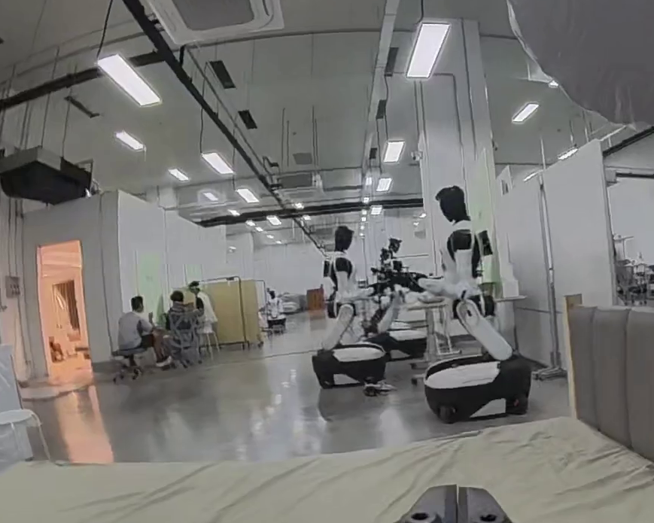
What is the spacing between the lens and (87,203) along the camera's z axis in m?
7.489

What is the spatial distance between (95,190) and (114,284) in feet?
6.523

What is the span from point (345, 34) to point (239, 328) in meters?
5.628

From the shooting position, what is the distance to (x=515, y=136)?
9.817m

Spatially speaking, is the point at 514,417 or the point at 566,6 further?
the point at 514,417

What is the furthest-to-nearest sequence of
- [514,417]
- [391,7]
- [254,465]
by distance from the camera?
[391,7], [514,417], [254,465]

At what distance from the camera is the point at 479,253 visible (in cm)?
264.6

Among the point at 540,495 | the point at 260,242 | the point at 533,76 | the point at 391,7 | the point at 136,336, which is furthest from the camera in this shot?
the point at 260,242

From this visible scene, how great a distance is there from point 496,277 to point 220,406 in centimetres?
298.7

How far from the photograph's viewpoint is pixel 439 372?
270.4 cm

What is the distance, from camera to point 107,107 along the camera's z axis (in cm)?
820.2

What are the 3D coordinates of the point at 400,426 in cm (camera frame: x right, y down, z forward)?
(46.4, 112.0, 274.1)

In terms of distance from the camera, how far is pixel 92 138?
882.4cm

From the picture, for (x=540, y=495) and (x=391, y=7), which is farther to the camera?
(x=391, y=7)

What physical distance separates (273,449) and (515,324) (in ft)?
9.432

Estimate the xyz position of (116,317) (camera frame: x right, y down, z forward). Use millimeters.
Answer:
(-3837, 866, 7244)

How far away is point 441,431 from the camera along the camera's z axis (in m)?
2.476

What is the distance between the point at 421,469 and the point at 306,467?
313 millimetres

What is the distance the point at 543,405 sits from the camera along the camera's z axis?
2541 millimetres

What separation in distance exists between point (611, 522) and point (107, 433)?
415.0 cm

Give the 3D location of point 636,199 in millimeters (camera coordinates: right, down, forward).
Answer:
(7440, -1785, 8564)

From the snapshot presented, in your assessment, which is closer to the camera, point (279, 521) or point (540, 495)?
point (540, 495)

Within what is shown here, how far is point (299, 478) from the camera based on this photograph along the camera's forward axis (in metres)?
0.992
